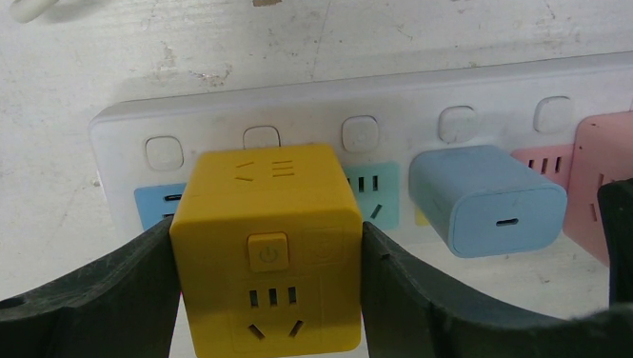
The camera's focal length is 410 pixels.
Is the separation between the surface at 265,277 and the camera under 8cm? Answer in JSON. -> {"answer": false}
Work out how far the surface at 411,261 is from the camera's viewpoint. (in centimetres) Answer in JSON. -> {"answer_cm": 10.5}
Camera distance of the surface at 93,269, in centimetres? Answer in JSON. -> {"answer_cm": 9.2}
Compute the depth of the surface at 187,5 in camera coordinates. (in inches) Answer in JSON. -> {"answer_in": 7.0}
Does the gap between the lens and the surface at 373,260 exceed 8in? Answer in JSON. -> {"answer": false}
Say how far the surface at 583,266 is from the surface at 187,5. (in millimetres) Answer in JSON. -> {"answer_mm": 266}
